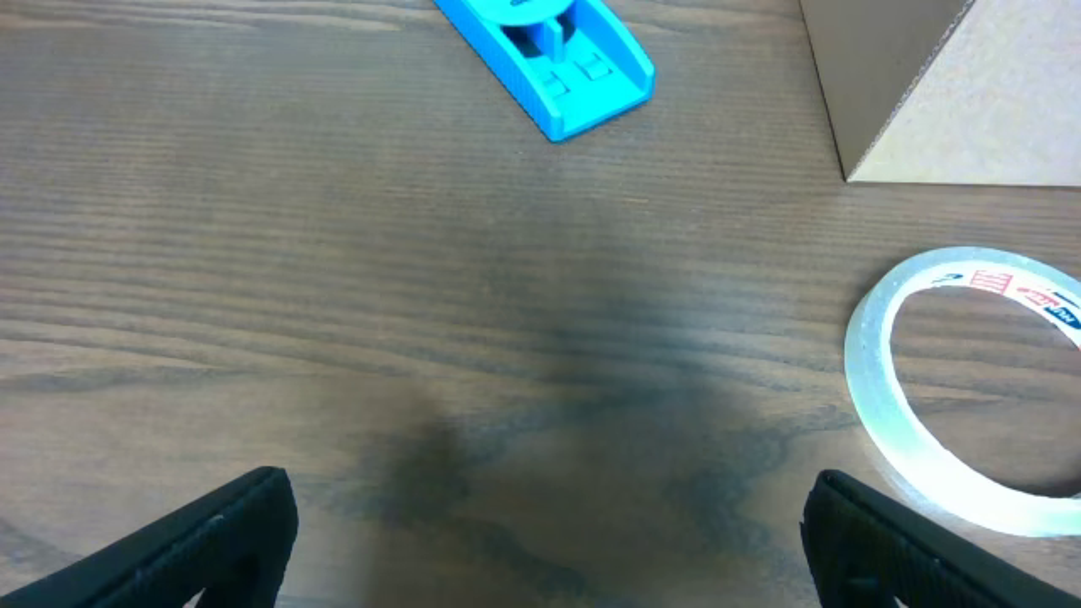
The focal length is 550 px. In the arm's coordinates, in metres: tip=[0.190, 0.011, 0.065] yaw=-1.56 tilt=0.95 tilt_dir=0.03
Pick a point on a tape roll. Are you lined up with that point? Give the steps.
Tape roll: at (1010, 512)
Going straight down, the gripper lands at: (546, 539)
Error right in the picture: about 0.132 m
Error up in the picture: about 0.007 m
Picture right, in the arm's axes = (cos(yaw), sin(yaw)) = (cos(-1.56), sin(-1.56)) = (0.011, -1.000)
Picture up, in the arm's axes = (-sin(yaw), cos(yaw)) = (1.000, 0.011)
Move = error right * picture right + error up * picture up = 0.132 * (0.011, -1.000) + 0.007 * (1.000, 0.011) = (0.008, -0.132) m
New position = tip + move = (0.190, 0.011) + (0.008, -0.132) = (0.198, -0.121) m
Length of the move = sqrt(0.008^2 + (-0.132)^2) = 0.132 m
Lined up (within 0.02 m)? 0.132 >= 0.02, so no
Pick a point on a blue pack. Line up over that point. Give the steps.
Blue pack: at (558, 48)
Going straight down, the gripper lands at: (546, 539)
Error right in the picture: about 0.004 m
Error up in the picture: about 0.195 m
Picture right, in the arm's axes = (cos(yaw), sin(yaw)) = (cos(-1.56), sin(-1.56)) = (0.011, -1.000)
Picture up, in the arm's axes = (-sin(yaw), cos(yaw)) = (1.000, 0.011)
Move = error right * picture right + error up * picture up = 0.004 * (0.011, -1.000) + 0.195 * (1.000, 0.011) = (0.195, -0.002) m
New position = tip + move = (0.190, 0.011) + (0.195, -0.002) = (0.385, 0.009) m
Length of the move = sqrt(0.195^2 + (-0.002)^2) = 0.195 m
Lined up to begin with (within 0.02 m)? 0.195 >= 0.02, so no
